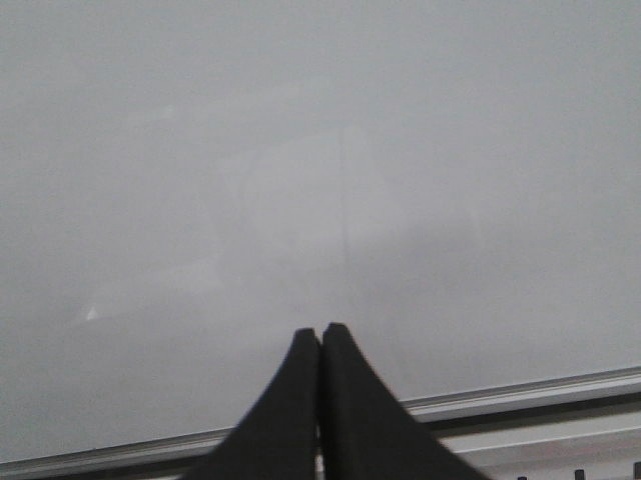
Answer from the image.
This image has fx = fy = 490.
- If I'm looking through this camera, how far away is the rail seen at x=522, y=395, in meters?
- 0.305 meters.
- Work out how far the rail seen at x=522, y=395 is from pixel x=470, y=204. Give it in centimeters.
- 12.9 centimeters.
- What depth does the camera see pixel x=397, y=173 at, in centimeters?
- 26.4 centimeters.
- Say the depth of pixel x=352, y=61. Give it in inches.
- 9.6 inches.
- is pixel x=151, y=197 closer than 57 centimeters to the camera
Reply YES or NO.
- YES.
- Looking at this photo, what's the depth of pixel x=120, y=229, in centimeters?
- 28.3 centimeters.
